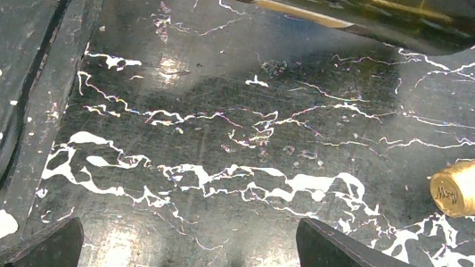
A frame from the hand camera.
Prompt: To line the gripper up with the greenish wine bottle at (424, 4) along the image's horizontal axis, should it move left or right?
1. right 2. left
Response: 1

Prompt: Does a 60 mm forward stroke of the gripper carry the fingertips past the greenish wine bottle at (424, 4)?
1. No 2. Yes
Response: 1

